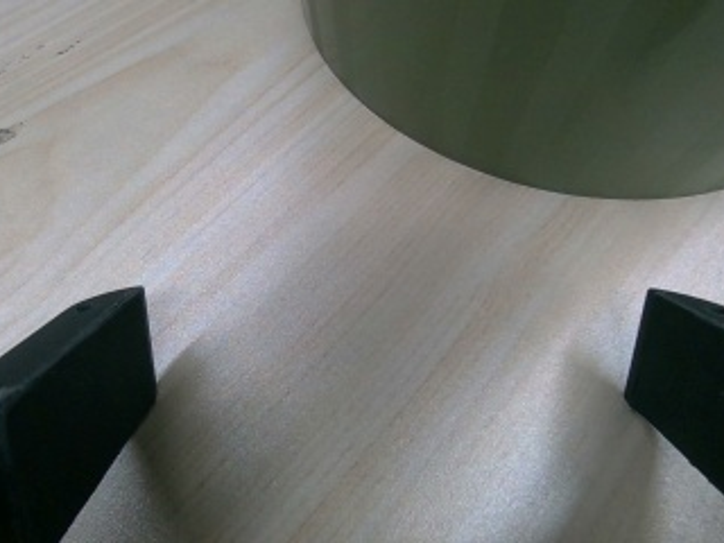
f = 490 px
the point at (96, 245) z-depth ... 11.0 centimeters
Euclidean the point at (250, 433)–the point at (394, 302) ... 4.0 centimeters
sensor-to-point at (516, 281) distance ... 11.0 centimeters
range to the point at (451, 340) ... 10.3 centimeters
which farther the point at (139, 71) or the point at (598, 55) ... the point at (139, 71)
the point at (250, 433) distance to camera ... 9.3 centimeters
distance camera to the point at (394, 302) ... 10.6 centimeters
range the point at (139, 71) to the point at (451, 340) ... 11.2 centimeters
